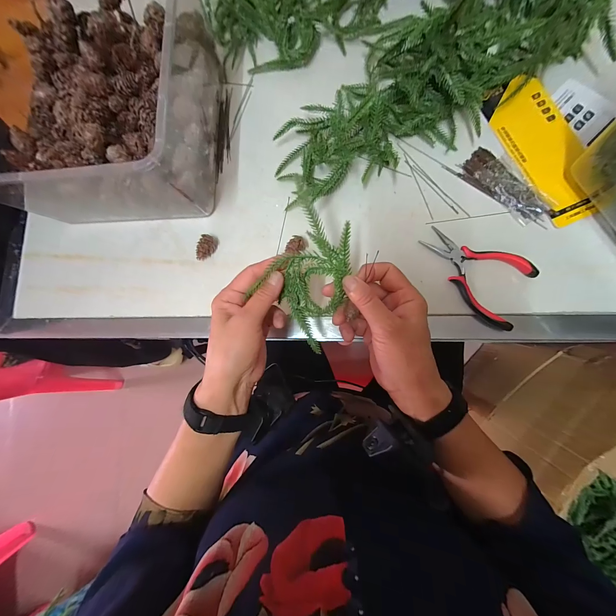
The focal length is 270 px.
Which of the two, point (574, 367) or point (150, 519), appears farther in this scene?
point (574, 367)

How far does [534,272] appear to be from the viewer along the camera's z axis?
30.7cm

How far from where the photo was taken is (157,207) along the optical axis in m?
0.347

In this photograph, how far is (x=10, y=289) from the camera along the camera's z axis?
419mm

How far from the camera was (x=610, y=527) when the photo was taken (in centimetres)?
68.5

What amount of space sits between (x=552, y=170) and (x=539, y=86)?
110mm

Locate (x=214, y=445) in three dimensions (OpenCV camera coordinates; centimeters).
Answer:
(-9.2, 13.5, 26.1)

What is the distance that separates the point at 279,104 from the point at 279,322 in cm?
33.7

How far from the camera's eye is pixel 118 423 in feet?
6.168

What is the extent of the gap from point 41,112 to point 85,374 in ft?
3.321

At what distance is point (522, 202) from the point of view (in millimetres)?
320

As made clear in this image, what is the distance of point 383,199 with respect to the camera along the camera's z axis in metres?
0.356

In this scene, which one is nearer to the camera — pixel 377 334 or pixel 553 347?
pixel 377 334

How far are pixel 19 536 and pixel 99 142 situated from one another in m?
1.636

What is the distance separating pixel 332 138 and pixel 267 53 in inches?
8.76

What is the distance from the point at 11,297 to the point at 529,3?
828 millimetres

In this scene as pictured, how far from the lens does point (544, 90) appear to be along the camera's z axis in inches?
13.13

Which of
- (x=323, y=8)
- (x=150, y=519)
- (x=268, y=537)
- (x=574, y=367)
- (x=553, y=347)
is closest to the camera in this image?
(x=268, y=537)

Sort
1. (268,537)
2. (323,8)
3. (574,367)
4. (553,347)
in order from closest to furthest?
(268,537) → (323,8) → (574,367) → (553,347)

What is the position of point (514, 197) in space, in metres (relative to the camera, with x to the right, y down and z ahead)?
(0.248, -0.133, 0.320)

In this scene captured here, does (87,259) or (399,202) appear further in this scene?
(87,259)

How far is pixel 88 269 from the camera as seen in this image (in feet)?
1.295

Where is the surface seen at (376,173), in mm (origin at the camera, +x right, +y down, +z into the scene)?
(92, -182, 360)
